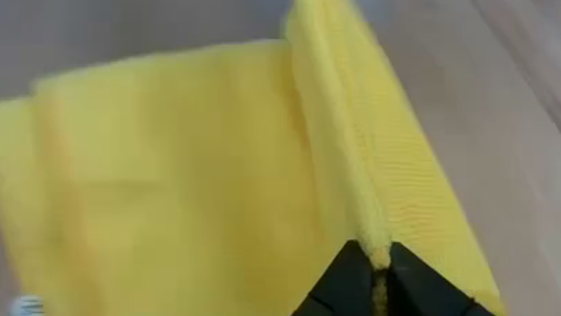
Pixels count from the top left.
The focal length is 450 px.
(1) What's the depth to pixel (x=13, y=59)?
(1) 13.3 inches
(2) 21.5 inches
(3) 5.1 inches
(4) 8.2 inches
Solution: 4
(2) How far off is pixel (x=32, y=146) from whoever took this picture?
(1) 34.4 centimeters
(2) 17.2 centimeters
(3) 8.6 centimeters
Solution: 2
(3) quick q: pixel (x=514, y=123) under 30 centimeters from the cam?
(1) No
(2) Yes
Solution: 2
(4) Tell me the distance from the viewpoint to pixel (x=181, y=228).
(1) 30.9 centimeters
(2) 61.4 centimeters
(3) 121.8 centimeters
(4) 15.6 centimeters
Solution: 4
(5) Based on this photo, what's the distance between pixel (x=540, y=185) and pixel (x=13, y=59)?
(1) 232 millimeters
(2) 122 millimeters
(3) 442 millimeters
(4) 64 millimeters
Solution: 1
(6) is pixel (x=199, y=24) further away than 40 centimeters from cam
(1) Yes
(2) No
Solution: 2
